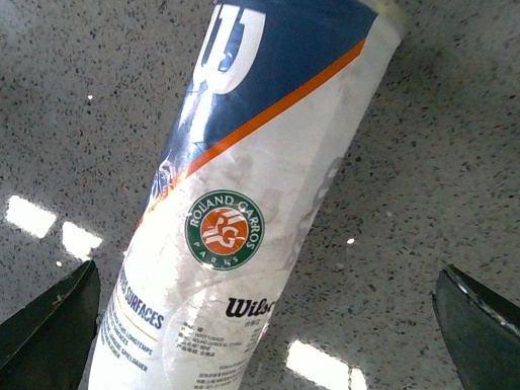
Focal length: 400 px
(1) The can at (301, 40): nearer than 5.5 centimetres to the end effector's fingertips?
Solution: no
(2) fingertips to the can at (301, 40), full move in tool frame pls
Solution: 1.6 centimetres right, 4.5 centimetres up, 5.8 centimetres forward
